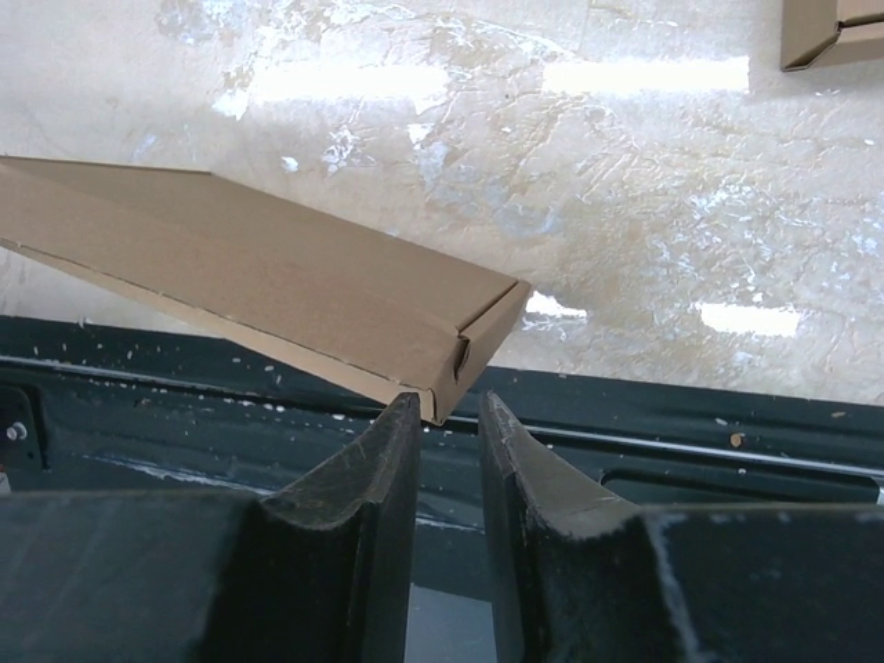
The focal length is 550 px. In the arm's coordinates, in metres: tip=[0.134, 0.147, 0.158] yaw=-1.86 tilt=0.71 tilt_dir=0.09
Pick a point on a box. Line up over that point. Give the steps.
Box: pixel (366, 310)
Where the gripper would land: (535, 312)
Error right in the image ≈ -0.038 m
Error up in the image ≈ 0.019 m
Image right, in the arm's axes = (cos(yaw), sin(yaw)) = (cos(-1.86), sin(-1.86)) = (-0.285, -0.958)
Image up, in the arm's axes = (-sin(yaw), cos(yaw)) = (0.958, -0.285)
Move = error right · image right + error up · image up = -0.038 · (-0.285, -0.958) + 0.019 · (0.958, -0.285) = (0.029, 0.031) m
Target = tip + move = (0.134, 0.147) + (0.029, 0.031) = (0.163, 0.178) m
Distance to move = √(0.029² + 0.031²) = 0.042 m
Already lined up (within 0.02 m)? 0.042 ≥ 0.02, so no
